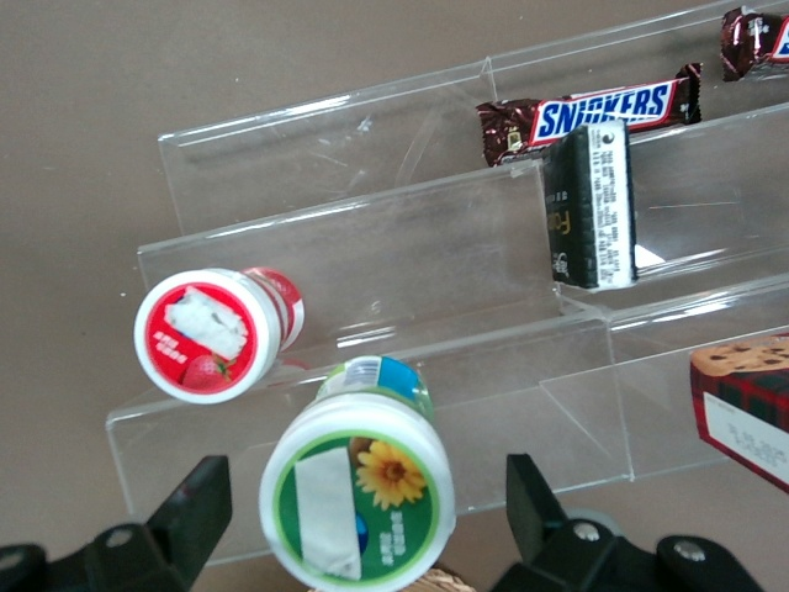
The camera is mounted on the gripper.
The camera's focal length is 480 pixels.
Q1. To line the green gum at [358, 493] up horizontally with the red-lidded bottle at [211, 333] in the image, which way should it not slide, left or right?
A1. Right.

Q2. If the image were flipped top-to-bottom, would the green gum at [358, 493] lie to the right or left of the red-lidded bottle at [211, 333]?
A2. Right.

